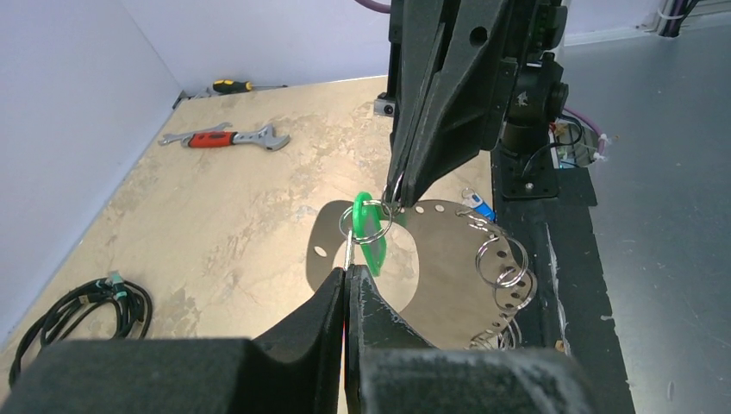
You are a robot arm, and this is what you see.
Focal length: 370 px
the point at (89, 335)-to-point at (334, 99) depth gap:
220 millimetres
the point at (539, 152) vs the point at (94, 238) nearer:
the point at (539, 152)
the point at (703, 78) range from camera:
543 millimetres
